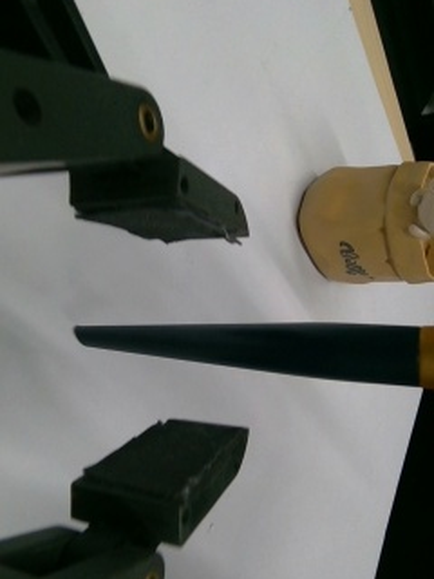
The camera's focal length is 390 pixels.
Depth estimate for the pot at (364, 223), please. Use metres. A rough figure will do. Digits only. 0.24
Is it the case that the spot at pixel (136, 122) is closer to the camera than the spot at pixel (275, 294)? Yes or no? yes
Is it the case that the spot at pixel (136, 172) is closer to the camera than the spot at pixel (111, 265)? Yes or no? yes
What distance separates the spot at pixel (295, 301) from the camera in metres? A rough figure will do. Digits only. 0.27
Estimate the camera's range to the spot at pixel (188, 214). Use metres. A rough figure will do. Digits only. 0.08
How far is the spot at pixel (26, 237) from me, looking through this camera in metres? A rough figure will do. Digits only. 0.15
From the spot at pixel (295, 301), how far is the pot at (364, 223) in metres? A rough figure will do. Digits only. 0.07
